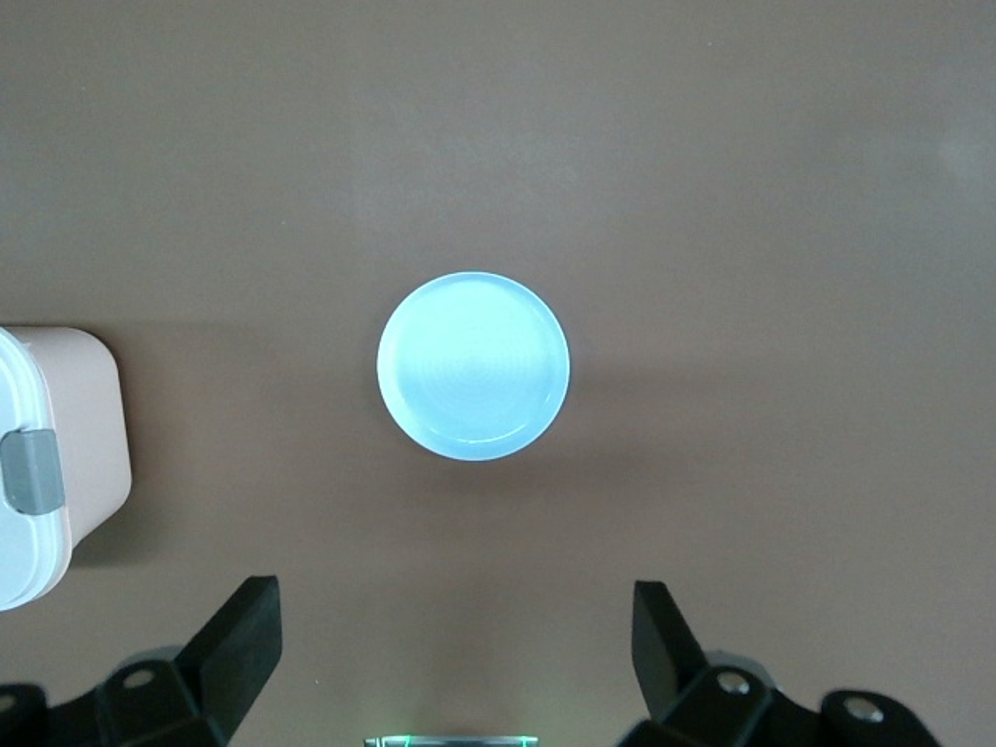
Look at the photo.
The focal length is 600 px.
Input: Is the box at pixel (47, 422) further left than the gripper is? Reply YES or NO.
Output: YES
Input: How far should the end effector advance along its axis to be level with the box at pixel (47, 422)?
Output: around 0.298 m
